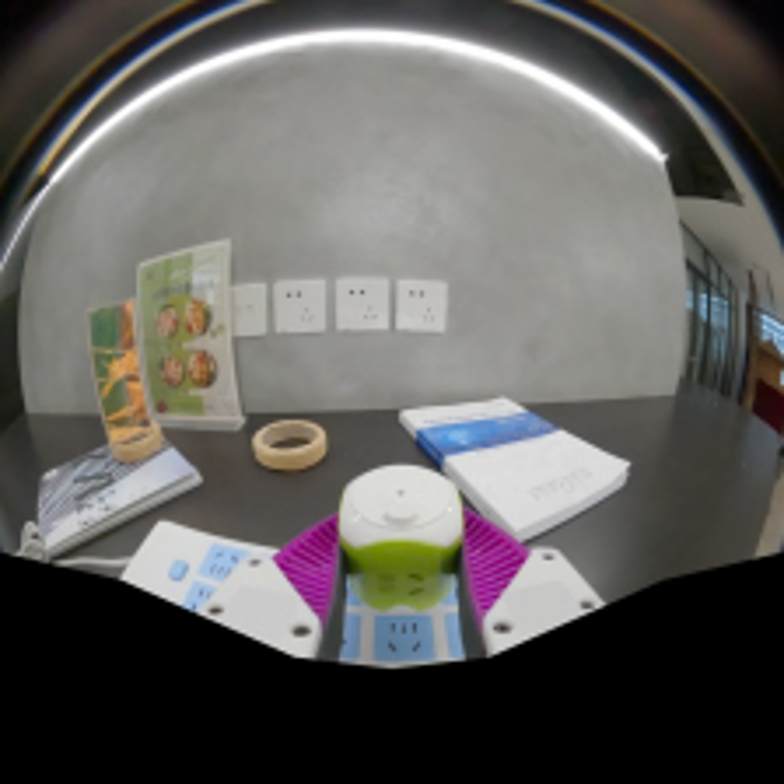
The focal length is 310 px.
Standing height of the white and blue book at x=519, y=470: 3.5 centimetres
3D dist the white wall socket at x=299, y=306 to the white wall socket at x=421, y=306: 22.5 centimetres
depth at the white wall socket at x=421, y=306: 55.4 centimetres
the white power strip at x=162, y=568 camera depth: 17.1 centimetres
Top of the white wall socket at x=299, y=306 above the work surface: 26.0 centimetres
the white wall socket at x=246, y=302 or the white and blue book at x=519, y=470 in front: the white and blue book
